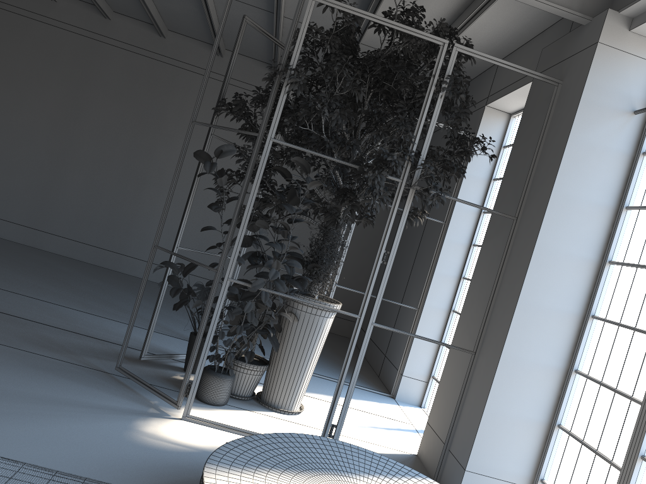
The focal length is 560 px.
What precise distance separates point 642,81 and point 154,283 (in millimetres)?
7977

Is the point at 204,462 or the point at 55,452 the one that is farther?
the point at 204,462

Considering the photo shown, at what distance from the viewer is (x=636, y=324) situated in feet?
12.0

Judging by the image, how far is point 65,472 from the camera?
3.07 metres

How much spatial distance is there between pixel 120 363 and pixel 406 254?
15.6 feet

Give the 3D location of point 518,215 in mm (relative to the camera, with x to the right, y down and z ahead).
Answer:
(1564, -215, 4480)

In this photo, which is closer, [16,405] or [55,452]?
[55,452]

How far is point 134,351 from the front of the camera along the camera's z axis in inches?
220

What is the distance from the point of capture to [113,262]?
9870 millimetres

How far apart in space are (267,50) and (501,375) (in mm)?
6920

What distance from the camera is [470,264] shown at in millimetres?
6755

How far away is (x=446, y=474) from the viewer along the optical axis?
440cm

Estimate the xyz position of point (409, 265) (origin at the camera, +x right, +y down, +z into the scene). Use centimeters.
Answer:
(124, 33, 800)

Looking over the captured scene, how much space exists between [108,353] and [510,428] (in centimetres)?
362

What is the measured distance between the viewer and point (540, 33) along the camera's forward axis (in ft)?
19.0

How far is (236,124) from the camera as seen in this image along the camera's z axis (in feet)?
32.8

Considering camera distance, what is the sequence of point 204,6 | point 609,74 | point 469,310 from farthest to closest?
point 204,6 > point 469,310 > point 609,74

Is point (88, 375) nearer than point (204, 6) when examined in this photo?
Yes

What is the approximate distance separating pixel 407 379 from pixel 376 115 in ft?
11.4

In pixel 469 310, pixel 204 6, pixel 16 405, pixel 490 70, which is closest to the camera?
pixel 16 405

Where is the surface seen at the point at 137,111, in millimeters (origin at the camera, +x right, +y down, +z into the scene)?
(-3245, -2283, 9806)

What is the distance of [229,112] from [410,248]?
394 cm

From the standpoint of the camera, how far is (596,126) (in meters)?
4.12
